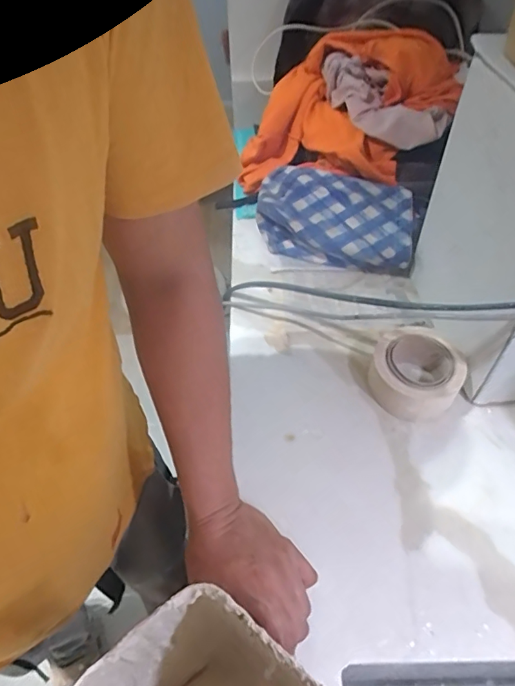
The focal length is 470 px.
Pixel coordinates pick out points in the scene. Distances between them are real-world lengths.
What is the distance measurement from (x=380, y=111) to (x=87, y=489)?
0.690m

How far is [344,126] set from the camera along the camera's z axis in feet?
2.463

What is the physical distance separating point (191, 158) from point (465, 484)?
438 millimetres

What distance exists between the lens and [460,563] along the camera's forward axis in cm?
46.0

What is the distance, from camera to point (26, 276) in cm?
23.4

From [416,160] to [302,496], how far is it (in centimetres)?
53.3

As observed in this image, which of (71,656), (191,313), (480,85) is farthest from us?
(71,656)

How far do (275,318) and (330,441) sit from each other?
0.667 ft

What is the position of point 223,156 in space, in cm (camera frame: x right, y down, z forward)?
(-2.3, -12.7, 32.2)

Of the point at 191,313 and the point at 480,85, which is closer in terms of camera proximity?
the point at 191,313

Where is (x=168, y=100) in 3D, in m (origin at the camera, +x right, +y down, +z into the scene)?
(-0.053, -0.144, 0.280)

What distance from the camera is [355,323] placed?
2.198 feet

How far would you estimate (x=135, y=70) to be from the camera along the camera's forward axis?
25.0cm

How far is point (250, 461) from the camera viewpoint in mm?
546

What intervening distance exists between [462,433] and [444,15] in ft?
2.240

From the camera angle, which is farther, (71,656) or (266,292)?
(71,656)

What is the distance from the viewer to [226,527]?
0.438 m

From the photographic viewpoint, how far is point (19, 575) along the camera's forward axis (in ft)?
1.076

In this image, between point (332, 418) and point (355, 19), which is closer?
point (332, 418)

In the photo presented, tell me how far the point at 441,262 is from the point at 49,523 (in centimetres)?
53.5

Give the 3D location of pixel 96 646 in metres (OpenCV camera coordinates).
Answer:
(-0.385, 0.725, 1.130)

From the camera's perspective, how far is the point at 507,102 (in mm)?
440

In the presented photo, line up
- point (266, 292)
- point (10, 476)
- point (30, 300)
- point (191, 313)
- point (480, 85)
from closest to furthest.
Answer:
point (30, 300)
point (10, 476)
point (191, 313)
point (480, 85)
point (266, 292)
